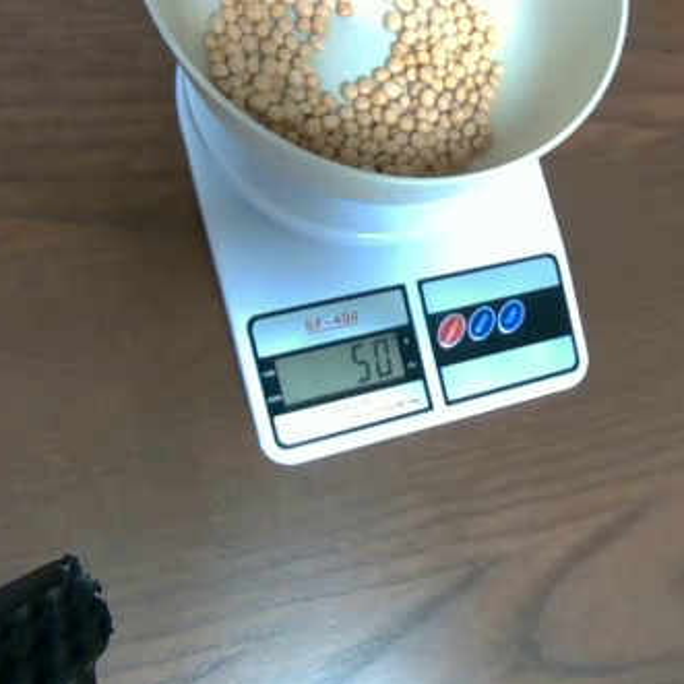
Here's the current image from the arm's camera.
Between the scale @ x=403, y=311 and the bowl @ x=558, y=34, which sits closer to the tool tip? Reply in plain English. -> Of the bowl @ x=558, y=34 and the scale @ x=403, y=311, the fingertips are closer to the scale.
